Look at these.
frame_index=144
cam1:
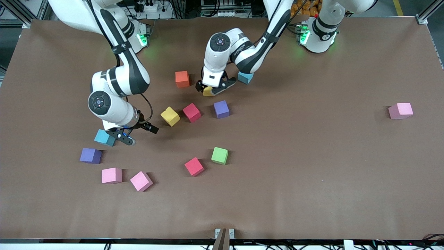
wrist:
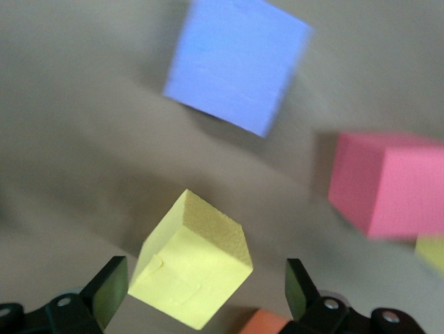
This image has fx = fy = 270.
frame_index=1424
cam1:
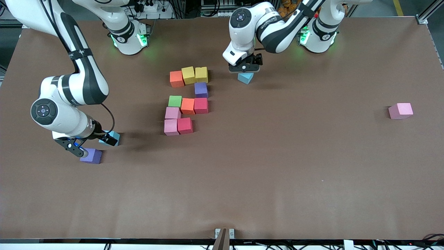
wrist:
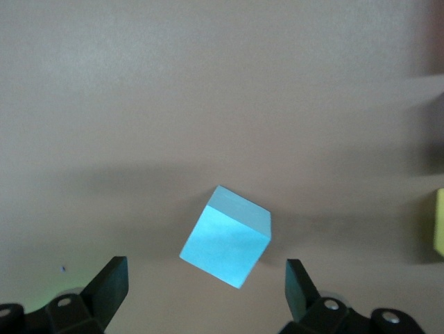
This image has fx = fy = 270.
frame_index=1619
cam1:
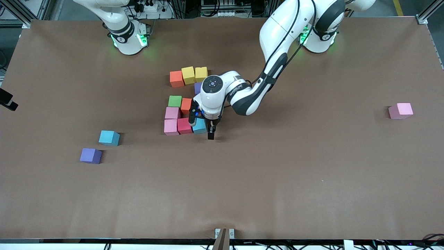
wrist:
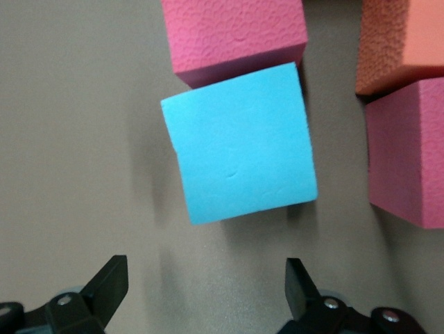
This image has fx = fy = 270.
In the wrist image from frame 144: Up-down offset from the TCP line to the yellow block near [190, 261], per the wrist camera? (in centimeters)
Up 0.3 cm
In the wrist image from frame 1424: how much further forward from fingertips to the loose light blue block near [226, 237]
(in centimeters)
About 6.5 cm
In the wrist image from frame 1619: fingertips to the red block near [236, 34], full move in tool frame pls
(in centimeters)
Right 1.6 cm, up 12.4 cm, back 3.9 cm
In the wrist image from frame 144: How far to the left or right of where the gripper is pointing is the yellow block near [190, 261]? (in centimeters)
Left 1.1 cm
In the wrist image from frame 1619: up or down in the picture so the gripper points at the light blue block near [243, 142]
Up
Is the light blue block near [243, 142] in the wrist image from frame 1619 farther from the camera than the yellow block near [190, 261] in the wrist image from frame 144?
No
